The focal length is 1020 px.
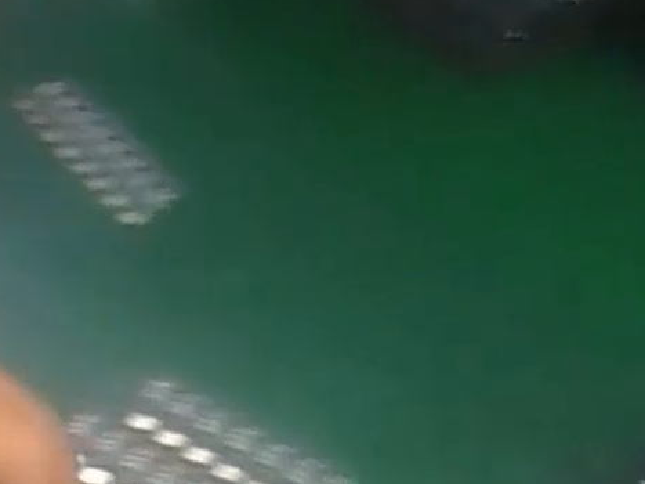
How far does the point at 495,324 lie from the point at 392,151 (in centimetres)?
10.9

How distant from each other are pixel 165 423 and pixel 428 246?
21.8 cm

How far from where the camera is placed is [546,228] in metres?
0.523

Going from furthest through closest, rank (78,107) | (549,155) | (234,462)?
(549,155) → (78,107) → (234,462)

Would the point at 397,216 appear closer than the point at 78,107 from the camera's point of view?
No

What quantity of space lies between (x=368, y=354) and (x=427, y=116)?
0.131 m

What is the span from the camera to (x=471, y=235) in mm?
525

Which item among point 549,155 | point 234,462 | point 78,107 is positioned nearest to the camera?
point 234,462

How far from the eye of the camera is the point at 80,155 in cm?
44.0

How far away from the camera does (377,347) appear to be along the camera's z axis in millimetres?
542

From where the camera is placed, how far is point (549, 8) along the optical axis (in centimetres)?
47.5

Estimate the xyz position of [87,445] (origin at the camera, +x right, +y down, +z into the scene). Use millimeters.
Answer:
(-79, 69, 343)

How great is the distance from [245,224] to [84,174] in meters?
0.106

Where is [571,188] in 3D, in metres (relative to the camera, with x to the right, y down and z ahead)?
(0.126, -0.027, 0.515)

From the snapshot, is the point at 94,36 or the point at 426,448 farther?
the point at 426,448

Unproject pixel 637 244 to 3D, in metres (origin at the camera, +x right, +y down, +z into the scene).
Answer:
(0.163, 0.001, 0.523)

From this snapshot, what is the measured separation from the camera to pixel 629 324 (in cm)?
53.6

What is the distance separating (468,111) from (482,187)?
4.0cm

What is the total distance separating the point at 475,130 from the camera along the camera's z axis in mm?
501

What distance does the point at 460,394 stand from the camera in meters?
0.547

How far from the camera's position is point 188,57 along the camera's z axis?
48.0cm

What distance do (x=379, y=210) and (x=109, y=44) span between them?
0.502 feet
